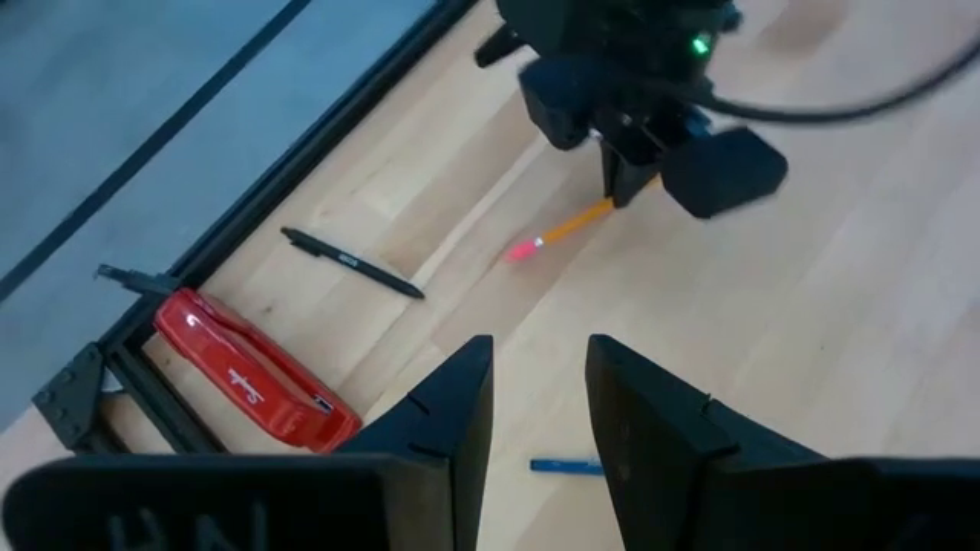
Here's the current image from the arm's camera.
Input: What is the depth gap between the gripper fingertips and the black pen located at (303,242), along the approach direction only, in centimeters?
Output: 31.5 centimeters.
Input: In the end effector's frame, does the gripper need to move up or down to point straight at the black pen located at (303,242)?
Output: Down.
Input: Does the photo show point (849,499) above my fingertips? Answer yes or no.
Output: No.
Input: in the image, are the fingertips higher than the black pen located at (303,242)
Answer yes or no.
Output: No.
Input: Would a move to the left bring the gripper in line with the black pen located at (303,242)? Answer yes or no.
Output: Yes.
